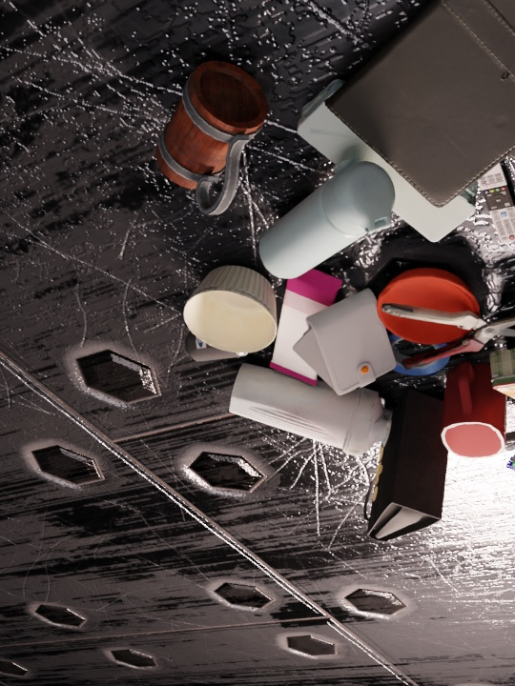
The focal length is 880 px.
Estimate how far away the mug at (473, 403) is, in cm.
113.7
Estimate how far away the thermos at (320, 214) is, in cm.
91.0
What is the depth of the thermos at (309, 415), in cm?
121.2
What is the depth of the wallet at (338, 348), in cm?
107.6
